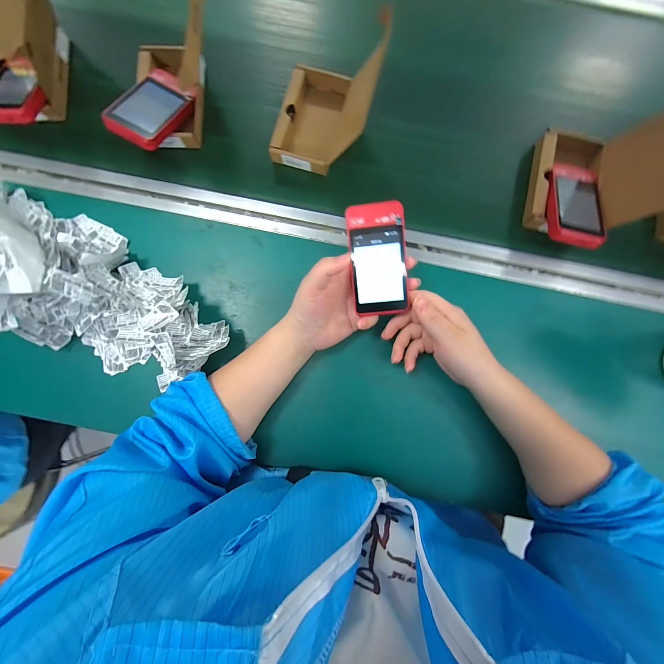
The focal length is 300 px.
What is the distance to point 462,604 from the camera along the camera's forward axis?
216 mm

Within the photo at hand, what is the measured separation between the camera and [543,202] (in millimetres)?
398

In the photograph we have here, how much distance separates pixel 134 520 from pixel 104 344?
0.248m

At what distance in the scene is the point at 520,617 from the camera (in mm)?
210

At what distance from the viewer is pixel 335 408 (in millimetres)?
376

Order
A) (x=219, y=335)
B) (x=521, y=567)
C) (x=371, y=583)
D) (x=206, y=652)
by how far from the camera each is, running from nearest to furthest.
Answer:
(x=206, y=652)
(x=371, y=583)
(x=521, y=567)
(x=219, y=335)

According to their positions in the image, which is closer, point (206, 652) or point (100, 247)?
point (206, 652)

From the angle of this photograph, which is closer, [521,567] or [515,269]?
[521,567]

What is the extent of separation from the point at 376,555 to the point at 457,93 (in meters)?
1.667

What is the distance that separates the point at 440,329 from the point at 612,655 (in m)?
0.238

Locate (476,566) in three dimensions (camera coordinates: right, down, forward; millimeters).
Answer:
(125, 203, 255)

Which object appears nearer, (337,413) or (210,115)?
(337,413)

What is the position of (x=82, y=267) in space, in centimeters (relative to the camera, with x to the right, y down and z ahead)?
(-28.0, -7.2, 33.1)

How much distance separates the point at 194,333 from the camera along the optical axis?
364mm

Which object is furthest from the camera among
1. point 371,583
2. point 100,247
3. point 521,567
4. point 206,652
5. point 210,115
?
point 210,115

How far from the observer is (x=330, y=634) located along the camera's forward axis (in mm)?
169

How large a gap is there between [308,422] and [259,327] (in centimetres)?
14.0

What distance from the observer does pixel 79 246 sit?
1.320 ft

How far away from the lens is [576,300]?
38.8 centimetres

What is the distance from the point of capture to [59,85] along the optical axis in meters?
0.421

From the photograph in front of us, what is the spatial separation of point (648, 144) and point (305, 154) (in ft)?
1.584

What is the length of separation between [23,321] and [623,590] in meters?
0.660

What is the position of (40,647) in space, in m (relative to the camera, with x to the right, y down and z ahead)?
(-0.137, 0.148, 0.138)
